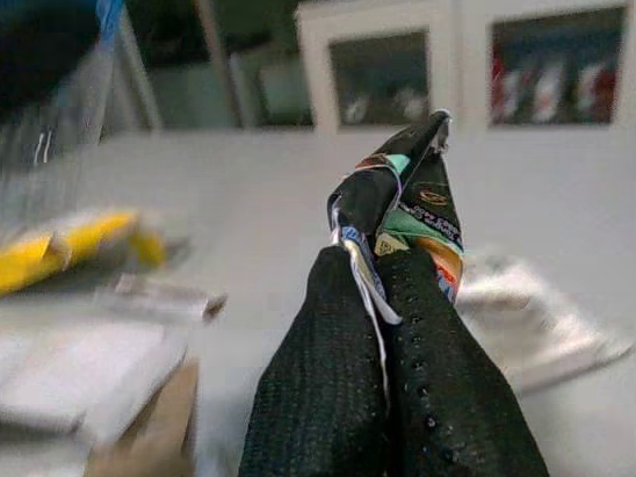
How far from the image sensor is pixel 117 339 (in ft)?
1.04

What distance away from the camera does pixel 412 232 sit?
0.454 ft

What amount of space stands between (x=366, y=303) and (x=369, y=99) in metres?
1.15

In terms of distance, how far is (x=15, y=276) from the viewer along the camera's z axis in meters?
0.41

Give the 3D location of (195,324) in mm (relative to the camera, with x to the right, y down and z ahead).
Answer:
(-88, 62, 343)

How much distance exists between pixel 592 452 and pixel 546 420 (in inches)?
0.93

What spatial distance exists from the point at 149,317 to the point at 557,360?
10.56 inches

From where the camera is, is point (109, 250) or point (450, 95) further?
point (450, 95)

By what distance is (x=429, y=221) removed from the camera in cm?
14.6

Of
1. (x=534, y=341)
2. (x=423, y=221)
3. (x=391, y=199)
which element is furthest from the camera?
(x=534, y=341)

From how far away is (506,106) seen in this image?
101.1 centimetres

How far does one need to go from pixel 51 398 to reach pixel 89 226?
17.7cm

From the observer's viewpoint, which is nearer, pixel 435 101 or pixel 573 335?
pixel 573 335

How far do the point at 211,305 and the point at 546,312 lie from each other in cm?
23.3

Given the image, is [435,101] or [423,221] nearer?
[423,221]

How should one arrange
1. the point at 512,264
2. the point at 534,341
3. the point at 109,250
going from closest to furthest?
the point at 534,341, the point at 512,264, the point at 109,250

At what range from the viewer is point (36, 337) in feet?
1.06

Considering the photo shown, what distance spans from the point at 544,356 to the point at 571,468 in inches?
2.11

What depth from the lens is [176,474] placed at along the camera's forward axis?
0.23 meters

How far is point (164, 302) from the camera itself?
349 millimetres

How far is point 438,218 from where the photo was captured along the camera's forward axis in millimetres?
149

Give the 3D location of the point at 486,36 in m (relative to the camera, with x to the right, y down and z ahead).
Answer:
(0.339, -0.405, 0.919)

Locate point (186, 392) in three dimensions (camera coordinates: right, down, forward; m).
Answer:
(-0.078, 0.092, 0.283)
